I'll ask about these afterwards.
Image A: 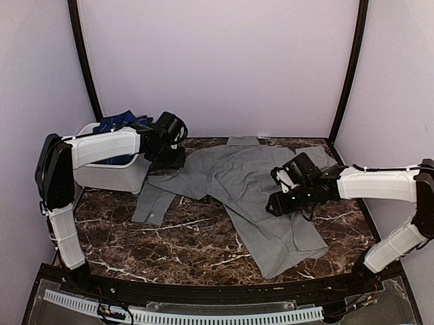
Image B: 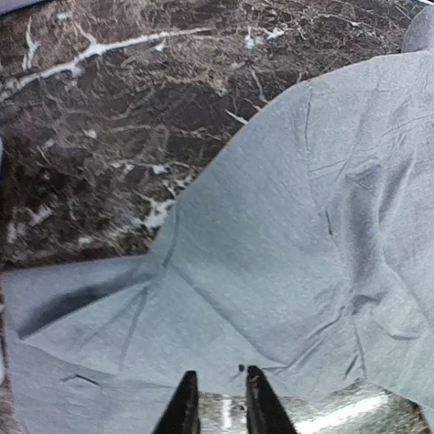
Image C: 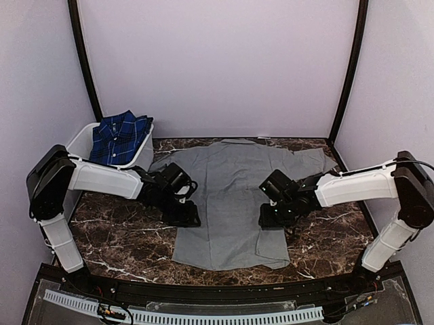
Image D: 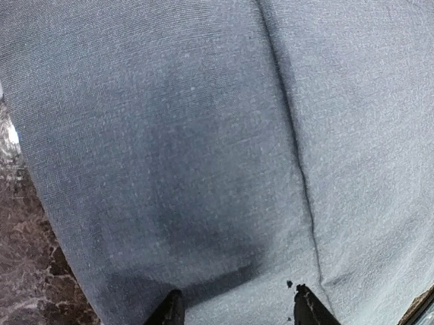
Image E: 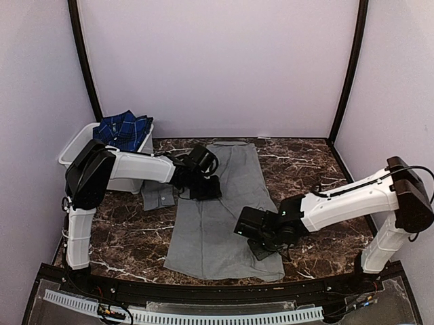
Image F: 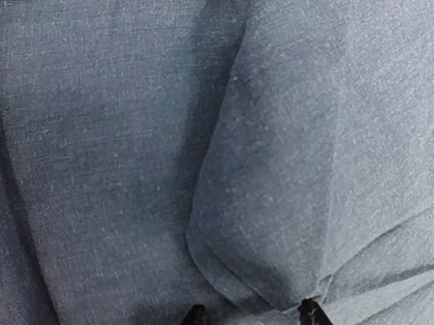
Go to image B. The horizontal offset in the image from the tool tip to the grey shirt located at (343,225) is 8.6 cm right.
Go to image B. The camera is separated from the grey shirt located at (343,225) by 20.8 cm.
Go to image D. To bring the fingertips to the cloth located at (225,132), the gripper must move 0.5 cm left, 6.1 cm up and 2.1 cm forward.
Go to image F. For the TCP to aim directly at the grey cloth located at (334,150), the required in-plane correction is 2.7 cm right and 3.8 cm up.
